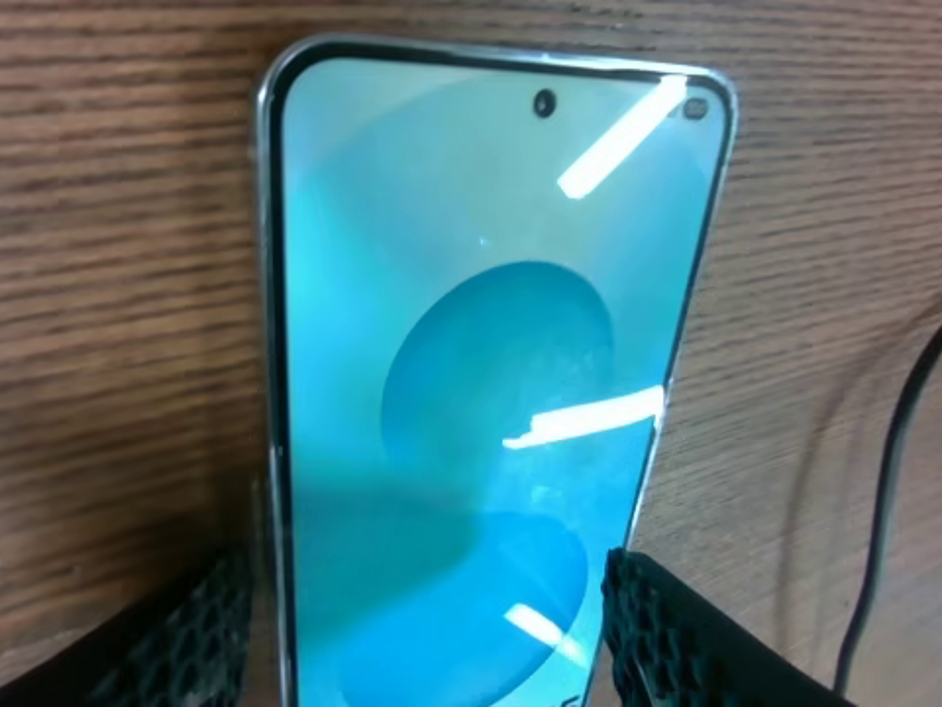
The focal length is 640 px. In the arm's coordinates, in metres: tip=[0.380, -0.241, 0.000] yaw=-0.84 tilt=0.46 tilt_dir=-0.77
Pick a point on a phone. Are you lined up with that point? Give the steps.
Phone: at (489, 177)
Going straight down, the gripper lands at: (405, 543)
Offset right in the picture ≈ 0.013 m
Offset up in the picture ≈ 0.057 m
Picture right, in the arm's axes = (cos(yaw), sin(yaw)) = (cos(-0.84), sin(-0.84)) = (0.667, -0.745)
Picture up, in the arm's axes = (-sin(yaw), cos(yaw)) = (0.745, 0.667)
Move = offset right * picture right + offset up * picture up = 0.013 * (0.667, -0.745) + 0.057 * (0.745, 0.667) = (0.051, 0.028) m
Target = tip + move = (0.380, -0.241) + (0.051, 0.028) = (0.431, -0.213) m
Distance to move = sqrt(0.051^2 + 0.028^2) = 0.058 m
Lined up (within 0.02 m)? 0.058 >= 0.02, so no
